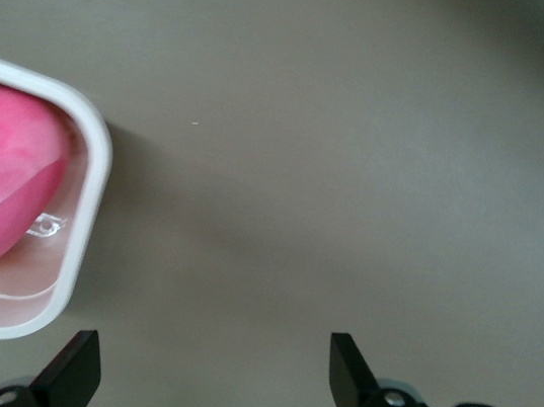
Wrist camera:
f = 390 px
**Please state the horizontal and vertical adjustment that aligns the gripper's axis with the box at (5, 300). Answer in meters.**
left 0.25 m; down 0.08 m

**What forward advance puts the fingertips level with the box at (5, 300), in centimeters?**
25 cm

